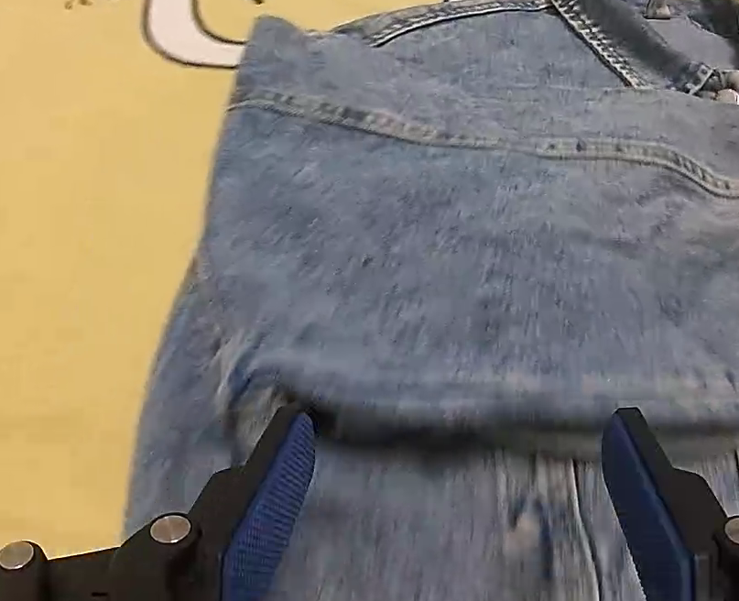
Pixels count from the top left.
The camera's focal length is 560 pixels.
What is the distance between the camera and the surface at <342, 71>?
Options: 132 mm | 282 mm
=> 282 mm
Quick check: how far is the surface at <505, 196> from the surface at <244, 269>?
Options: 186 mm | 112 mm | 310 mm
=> 112 mm
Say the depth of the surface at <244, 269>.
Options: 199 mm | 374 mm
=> 199 mm
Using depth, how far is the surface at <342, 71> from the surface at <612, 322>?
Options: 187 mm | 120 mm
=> 187 mm
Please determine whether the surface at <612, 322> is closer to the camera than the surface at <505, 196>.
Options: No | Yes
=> Yes
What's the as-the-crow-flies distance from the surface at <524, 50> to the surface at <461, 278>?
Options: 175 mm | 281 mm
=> 175 mm
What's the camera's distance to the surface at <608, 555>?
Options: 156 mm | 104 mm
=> 156 mm
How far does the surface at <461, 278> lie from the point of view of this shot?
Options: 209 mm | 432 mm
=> 209 mm
